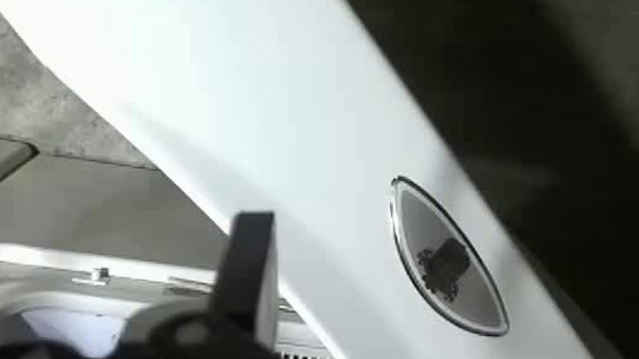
depth from camera for the spot at 48,193
I need it in feet. Leave out the unit. Answer: 3.6
Depth of the spot at 418,28 from the viewer? I need it in feet. Leave out the unit. Answer: 4.1
For this image, determine the depth of the spot at 43,110. I need it in feet. Leave out the unit. Answer: 4.2
How far would I have to move to get from the spot at 48,193 to the spot at 418,28 in a straight line? I need it in feet. Leave out the unit. Answer: 1.8
Could you estimate how far the spot at 433,71 is from the camera? I need it in feet. Leave out the unit. Answer: 4.2
